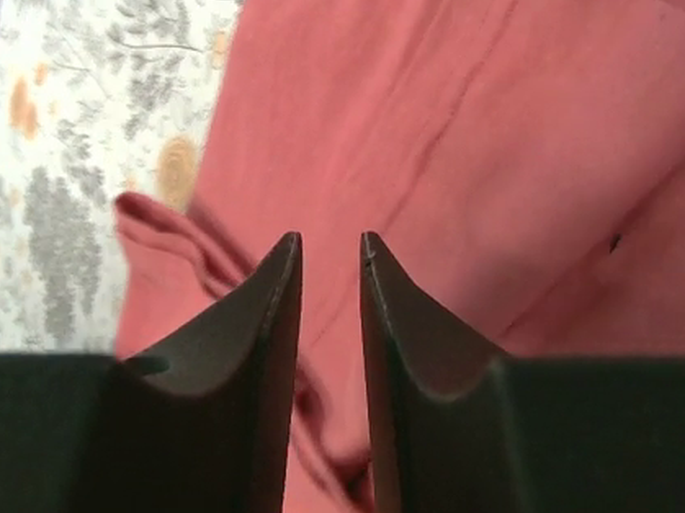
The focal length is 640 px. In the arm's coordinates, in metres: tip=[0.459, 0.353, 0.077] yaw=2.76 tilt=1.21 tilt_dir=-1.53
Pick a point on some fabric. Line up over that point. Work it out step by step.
Fabric: pixel (548, 41)
Going straight down, the gripper lands at: (448, 248)
Offset right in the picture ≈ 0.030 m
Offset up in the picture ≈ 0.053 m
Picture right, in the arm's axes = (cos(yaw), sin(yaw)) = (cos(2.76), sin(2.76)) = (-0.928, 0.372)
Picture up, in the arm's axes = (-sin(yaw), cos(yaw)) = (-0.372, -0.928)
Move = offset right * picture right + offset up * picture up = 0.030 * (-0.928, 0.372) + 0.053 * (-0.372, -0.928) = (-0.048, -0.038) m
Target = tip + move = (0.459, 0.353) + (-0.048, -0.038) = (0.411, 0.315) m
Distance to move = sqrt((-0.048)^2 + (-0.038)^2) = 0.061 m
Lined up before moving (within 0.02 m)? 0.061 >= 0.02, so no
